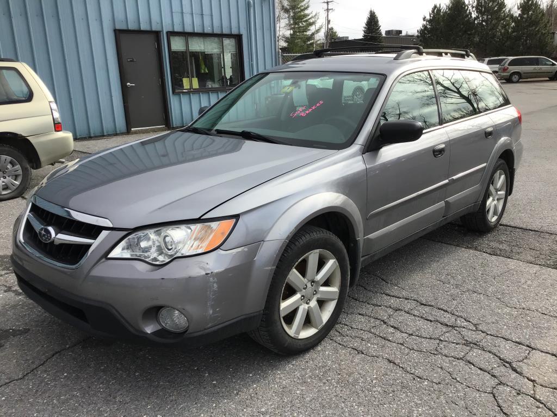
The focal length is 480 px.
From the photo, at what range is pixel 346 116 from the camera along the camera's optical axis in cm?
327

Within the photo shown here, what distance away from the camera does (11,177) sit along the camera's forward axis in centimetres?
616

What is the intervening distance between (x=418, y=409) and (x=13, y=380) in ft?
6.86

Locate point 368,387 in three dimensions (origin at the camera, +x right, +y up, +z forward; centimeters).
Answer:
(47, -93, 249)

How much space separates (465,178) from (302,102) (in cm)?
158

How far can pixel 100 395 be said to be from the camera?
243 centimetres

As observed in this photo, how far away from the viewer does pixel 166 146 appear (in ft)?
10.9

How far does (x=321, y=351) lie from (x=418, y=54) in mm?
2553

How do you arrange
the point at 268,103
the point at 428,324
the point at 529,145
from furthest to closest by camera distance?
1. the point at 529,145
2. the point at 268,103
3. the point at 428,324

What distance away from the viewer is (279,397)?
243 centimetres

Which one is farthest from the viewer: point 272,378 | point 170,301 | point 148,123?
point 148,123

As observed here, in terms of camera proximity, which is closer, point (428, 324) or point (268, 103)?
point (428, 324)

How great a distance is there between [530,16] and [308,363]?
49.1m

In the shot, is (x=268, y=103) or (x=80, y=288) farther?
(x=268, y=103)

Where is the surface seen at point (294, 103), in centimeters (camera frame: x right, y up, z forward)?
(12, 78, 357)

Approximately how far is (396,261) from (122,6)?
938 centimetres

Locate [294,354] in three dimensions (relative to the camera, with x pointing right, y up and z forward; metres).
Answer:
(0.09, -0.82, 2.71)

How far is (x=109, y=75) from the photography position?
35.2ft

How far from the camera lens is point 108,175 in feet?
9.01

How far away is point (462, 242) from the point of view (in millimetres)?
4562

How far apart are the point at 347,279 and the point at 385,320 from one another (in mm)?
450

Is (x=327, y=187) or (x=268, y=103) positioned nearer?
(x=327, y=187)

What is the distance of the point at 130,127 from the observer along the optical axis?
37.2 feet
